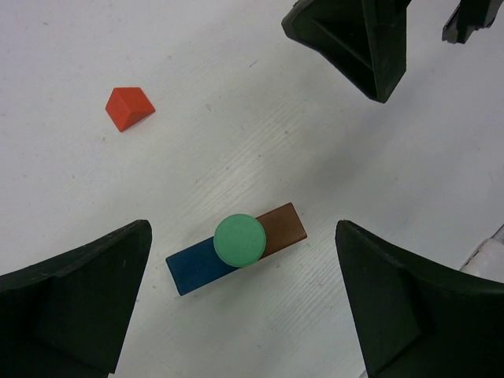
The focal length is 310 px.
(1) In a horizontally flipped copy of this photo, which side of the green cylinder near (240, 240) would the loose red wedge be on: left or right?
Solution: right
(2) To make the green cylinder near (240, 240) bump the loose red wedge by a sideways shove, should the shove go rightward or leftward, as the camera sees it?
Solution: leftward
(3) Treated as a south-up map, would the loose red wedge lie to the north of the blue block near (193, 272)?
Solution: no
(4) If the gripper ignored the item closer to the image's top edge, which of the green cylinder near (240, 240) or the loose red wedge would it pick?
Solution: the green cylinder
